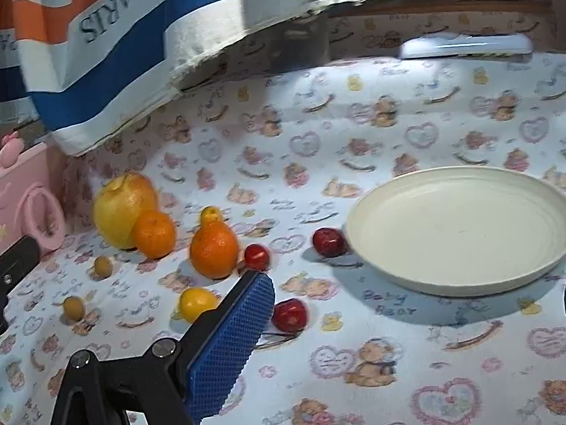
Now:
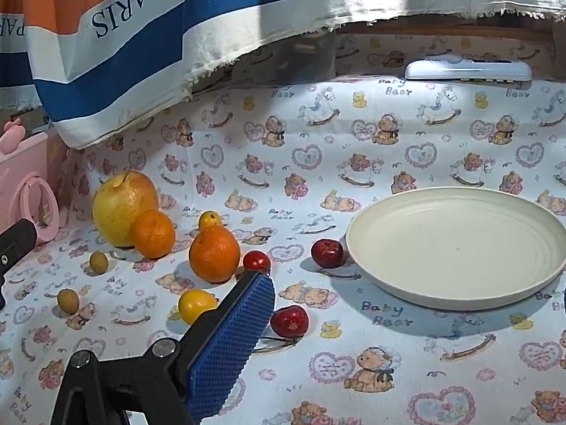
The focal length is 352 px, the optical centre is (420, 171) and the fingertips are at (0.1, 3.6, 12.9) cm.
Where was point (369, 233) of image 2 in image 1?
[369, 220]
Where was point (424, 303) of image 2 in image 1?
[428, 291]
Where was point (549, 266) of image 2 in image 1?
[557, 246]
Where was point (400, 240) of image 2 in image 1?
[402, 225]
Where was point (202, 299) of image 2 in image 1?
[202, 297]
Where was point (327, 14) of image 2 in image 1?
out of view
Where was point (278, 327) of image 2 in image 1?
[278, 321]
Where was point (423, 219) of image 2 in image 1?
[426, 202]
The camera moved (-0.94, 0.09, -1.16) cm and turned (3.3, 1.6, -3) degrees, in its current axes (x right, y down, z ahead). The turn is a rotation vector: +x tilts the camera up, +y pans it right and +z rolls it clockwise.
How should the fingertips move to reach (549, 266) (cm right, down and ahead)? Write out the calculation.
In image 1: (557, 246)
Lens distortion: too large to triangulate
Depth ≈ 27.0 cm
Right of the camera ≈ 10.7 cm
Down from the camera ≈ 7.9 cm
Offset = (right, down, depth) - fingertips = (10.7, 7.9, 27.0) - (0.1, 3.6, 12.9) = (10.6, 4.3, 14.1) cm
Would the fingertips close on that exact spot? no
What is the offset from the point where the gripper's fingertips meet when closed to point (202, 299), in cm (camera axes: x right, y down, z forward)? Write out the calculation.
In image 1: (202, 297)
Lens distortion: too large to triangulate
Depth ≈ 20.4 cm
Right of the camera ≈ -15.6 cm
Down from the camera ≈ 9.2 cm
Offset = (right, down, depth) - fingertips = (-15.6, 9.2, 20.4) - (0.1, 3.6, 12.9) = (-15.7, 5.6, 7.5) cm
Would the fingertips close on that exact spot? no
